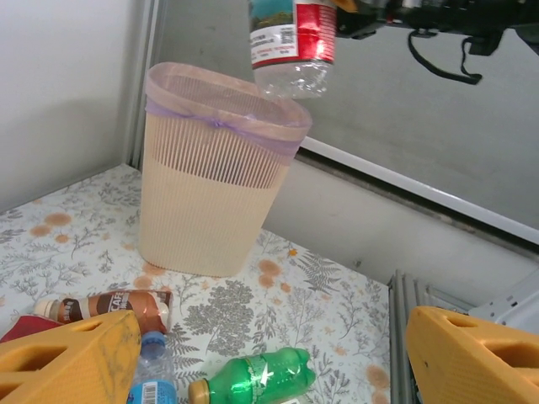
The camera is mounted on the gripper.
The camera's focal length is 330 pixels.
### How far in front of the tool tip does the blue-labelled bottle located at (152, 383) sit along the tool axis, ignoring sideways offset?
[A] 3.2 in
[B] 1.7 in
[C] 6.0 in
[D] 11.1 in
[C] 6.0 in

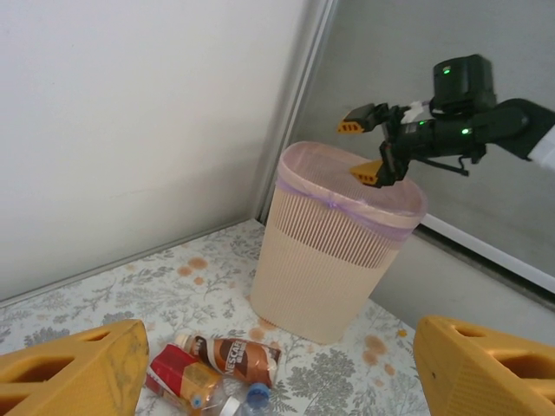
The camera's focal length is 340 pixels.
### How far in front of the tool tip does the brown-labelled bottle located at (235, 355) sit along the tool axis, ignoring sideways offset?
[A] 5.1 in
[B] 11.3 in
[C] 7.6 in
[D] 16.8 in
[B] 11.3 in

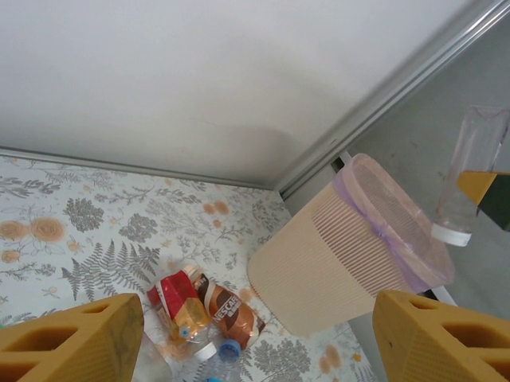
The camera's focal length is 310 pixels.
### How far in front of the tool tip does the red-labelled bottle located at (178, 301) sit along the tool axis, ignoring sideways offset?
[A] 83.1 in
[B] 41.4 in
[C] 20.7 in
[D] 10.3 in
[D] 10.3 in

